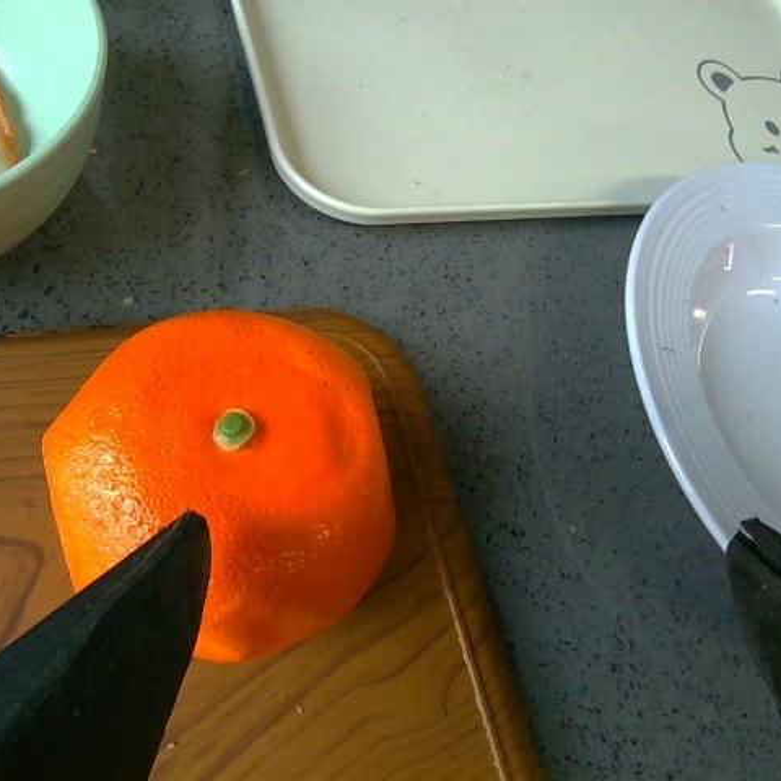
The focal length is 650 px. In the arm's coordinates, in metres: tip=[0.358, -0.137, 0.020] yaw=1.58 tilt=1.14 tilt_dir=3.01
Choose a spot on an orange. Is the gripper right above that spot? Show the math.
Orange: at (295, 500)
Going straight down, the gripper lands at: (339, 651)
Error right in the picture: about -0.023 m
Error up in the picture: about 0.014 m
Picture right, in the arm's axes = (cos(yaw), sin(yaw)) = (cos(1.58), sin(1.58)) = (-0.009, 1.000)
Picture up, in the arm's axes = (-sin(yaw), cos(yaw)) = (-1.000, -0.009)
Move = error right * picture right + error up * picture up = -0.023 * (-0.009, 1.000) + 0.014 * (-1.000, -0.009) = (-0.014, -0.023) m
Target = tip + move = (0.358, -0.137) + (-0.014, -0.023) = (0.344, -0.160) m
Distance to move = sqrt((-0.014)^2 + (-0.023)^2) = 0.027 m
Lined up (within 0.02 m)? 0.027 >= 0.02, so no
